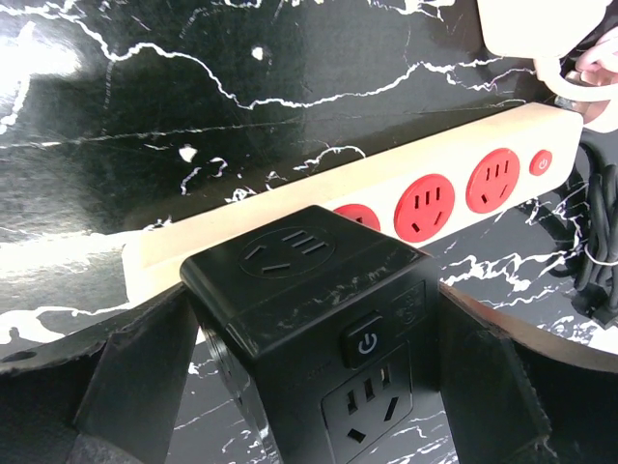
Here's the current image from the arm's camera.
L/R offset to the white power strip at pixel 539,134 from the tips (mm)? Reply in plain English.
For the fingers to line up with the white power strip at pixel 539,134, the hand should shift 123 mm right.
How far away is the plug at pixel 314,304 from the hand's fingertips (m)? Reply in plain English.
The plug at pixel 314,304 sits 0.051 m from the gripper's fingertips.
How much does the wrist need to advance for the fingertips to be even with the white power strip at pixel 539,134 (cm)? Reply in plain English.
Counting only the direction the gripper points, the white power strip at pixel 539,134 is ahead of the jaw tips by 8.8 cm.
